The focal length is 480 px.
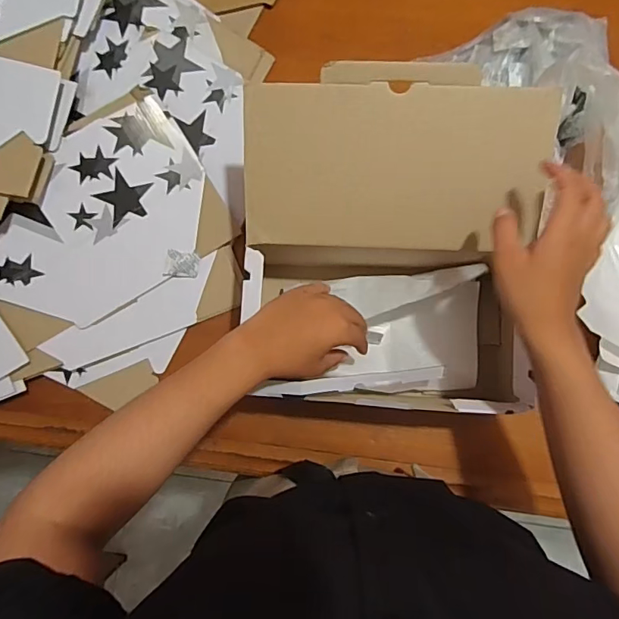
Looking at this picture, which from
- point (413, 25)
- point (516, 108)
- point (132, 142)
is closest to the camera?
point (516, 108)

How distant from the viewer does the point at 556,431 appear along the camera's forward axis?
36.7cm

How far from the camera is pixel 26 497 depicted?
320mm

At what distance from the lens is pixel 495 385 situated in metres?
0.551

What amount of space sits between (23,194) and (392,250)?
38.1 centimetres

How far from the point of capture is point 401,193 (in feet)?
1.515

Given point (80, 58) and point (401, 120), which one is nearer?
point (401, 120)

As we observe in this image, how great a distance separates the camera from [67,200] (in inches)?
20.92

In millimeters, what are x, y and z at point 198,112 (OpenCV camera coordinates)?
(-132, -234, 567)

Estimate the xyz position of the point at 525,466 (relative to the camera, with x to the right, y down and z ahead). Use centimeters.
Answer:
(23.9, 17.4, 53.2)

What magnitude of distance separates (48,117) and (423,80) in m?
0.389

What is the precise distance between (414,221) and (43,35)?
44.1 cm

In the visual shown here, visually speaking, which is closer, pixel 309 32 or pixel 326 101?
pixel 326 101

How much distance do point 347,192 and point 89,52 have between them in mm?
355

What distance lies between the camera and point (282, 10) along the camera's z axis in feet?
1.991

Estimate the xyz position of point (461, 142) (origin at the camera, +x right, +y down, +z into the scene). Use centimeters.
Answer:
(13.7, -15.2, 43.4)

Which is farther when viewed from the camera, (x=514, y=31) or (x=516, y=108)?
(x=514, y=31)

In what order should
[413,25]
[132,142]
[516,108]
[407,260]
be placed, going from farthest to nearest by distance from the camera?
[413,25]
[132,142]
[407,260]
[516,108]

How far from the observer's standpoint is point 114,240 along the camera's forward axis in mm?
547

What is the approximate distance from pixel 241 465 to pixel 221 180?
1.112 ft

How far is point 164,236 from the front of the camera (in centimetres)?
55.1

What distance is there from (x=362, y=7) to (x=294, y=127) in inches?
11.04

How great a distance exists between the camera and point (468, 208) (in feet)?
1.479
